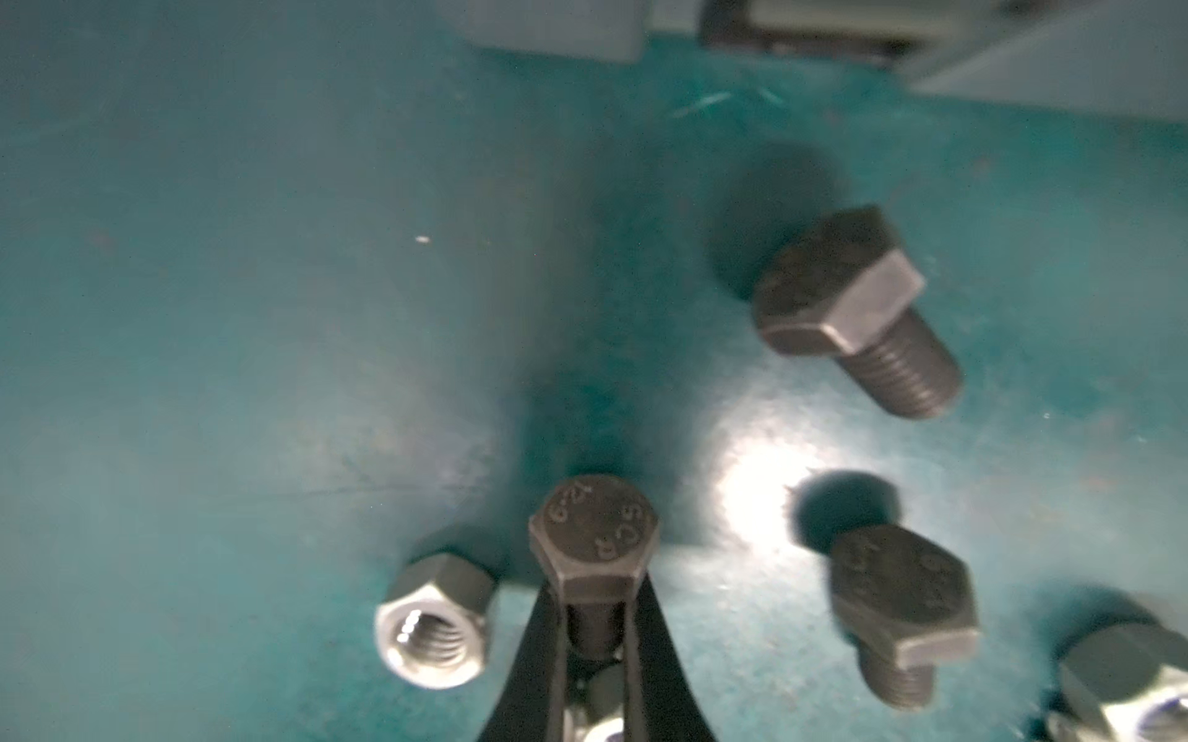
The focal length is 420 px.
Input: Ignore everything else; how wide is the silver nut near [430, 616]?
A: 6.8 in
B: 3.5 in
C: 0.9 in
D: 1.8 in
Output: C
Input: Determine whether the silver nut near [430, 616] or the short black hex-head bolt near [901, 591] is closer to the camera.
A: the silver nut
B: the short black hex-head bolt
Output: B
